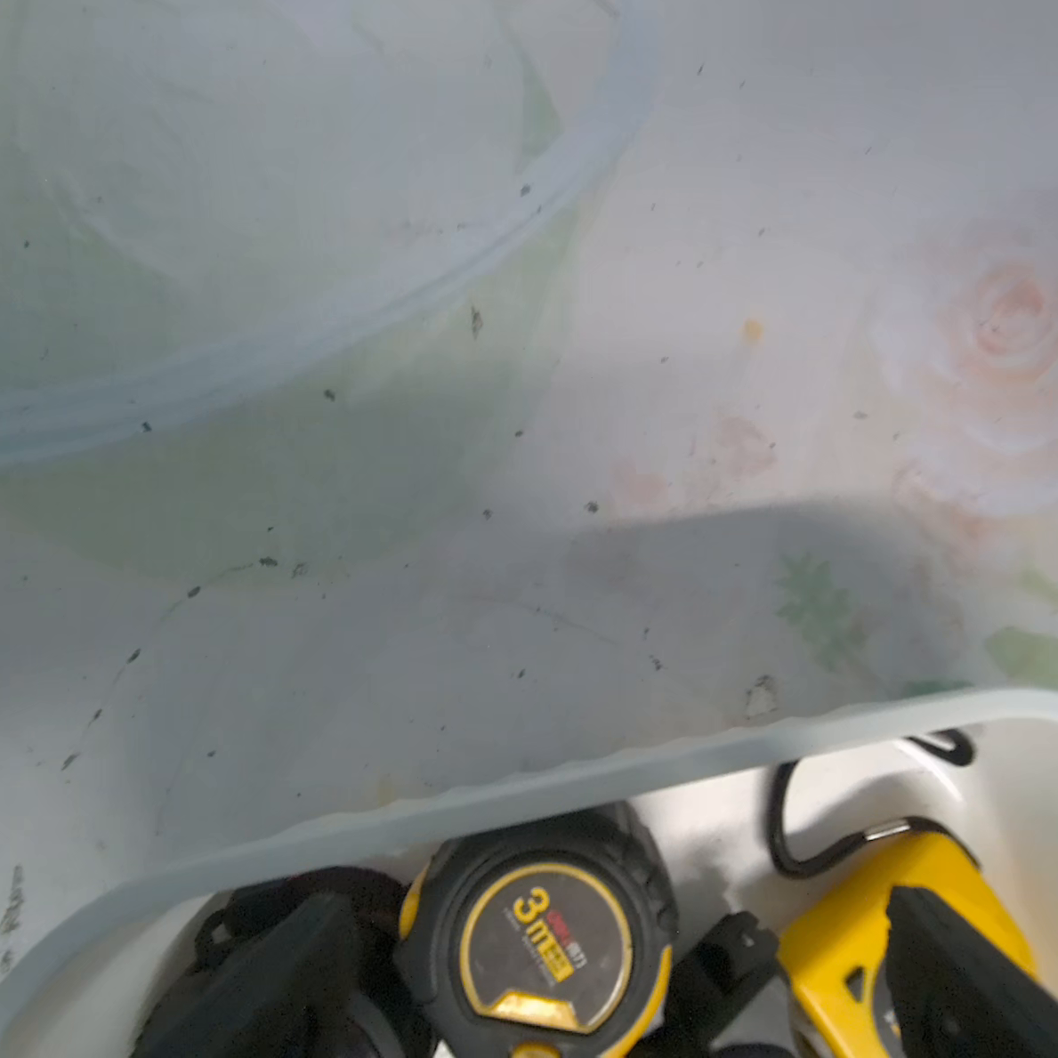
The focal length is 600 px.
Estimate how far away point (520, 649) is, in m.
0.172
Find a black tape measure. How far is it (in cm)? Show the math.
Pixel: (538, 922)
Edge pixels: (403, 978), (677, 917)
Size in the image = sqrt((677 - 403)^2 + (978 - 917)^2) = 281 px
Actual size ≈ 6.2 cm
Distance from the camera = focal length * actual size / size in the image = 600 * 6.2 / 281 = 13.2 cm
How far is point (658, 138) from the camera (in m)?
0.185
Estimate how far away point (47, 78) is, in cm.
16.8
